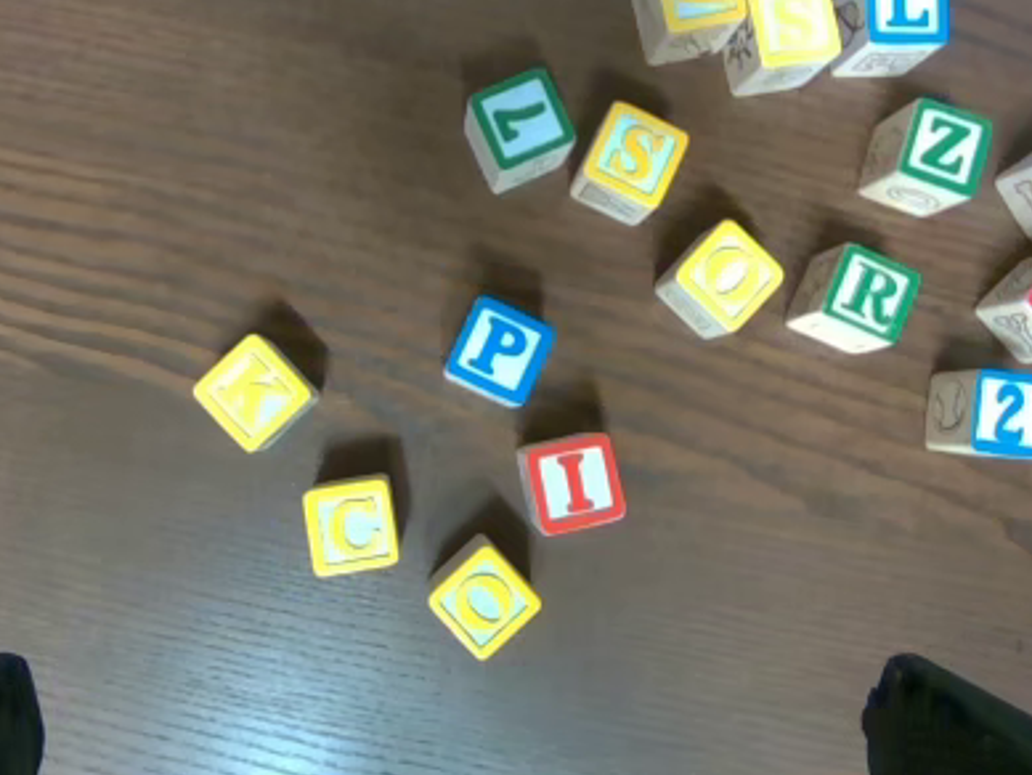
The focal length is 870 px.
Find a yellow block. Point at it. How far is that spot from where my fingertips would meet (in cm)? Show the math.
Where the fingertips would meet: pixel (437, 706), depth ≈ 9.5 cm
Yellow block: pixel (348, 508), depth ≈ 29.6 cm
Forward = object depth - fingertip depth = 29.6 - 9.5 = 20.1 cm
Right of the fingertips ≈ -3.2 cm
Down from the fingertips ≈ 0.3 cm
Straight-line distance = √(forward² + right² + down²) = √(20.1² + (-3.2)² + 0.3²) = 20.4 cm
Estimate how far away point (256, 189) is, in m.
0.328
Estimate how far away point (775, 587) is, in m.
0.331
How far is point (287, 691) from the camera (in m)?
0.324
